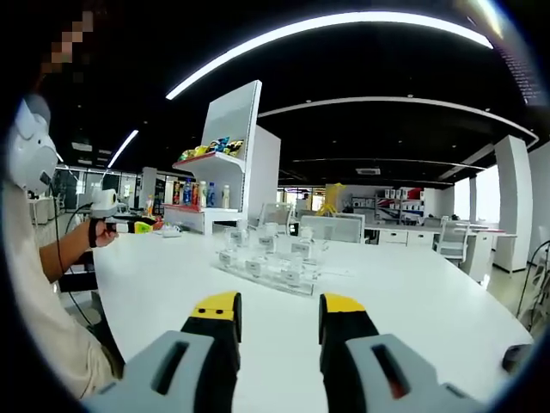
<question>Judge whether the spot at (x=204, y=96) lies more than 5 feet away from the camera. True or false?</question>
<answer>True.</answer>
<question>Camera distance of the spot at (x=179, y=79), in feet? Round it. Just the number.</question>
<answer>6</answer>
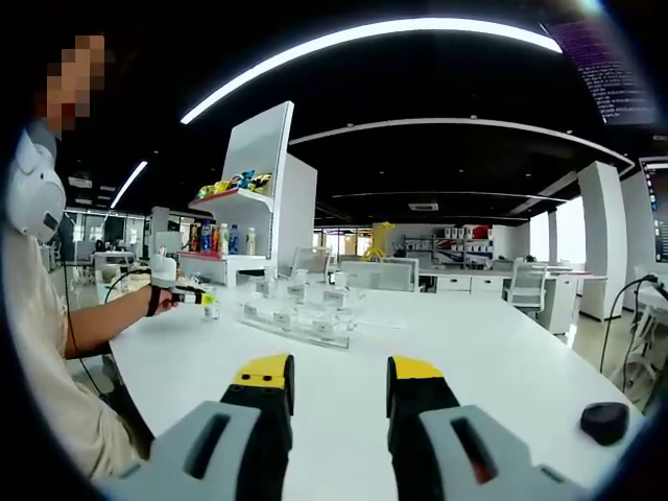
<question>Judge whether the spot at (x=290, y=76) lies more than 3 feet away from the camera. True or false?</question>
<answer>True.</answer>
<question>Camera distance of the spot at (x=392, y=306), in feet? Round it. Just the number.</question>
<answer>3</answer>
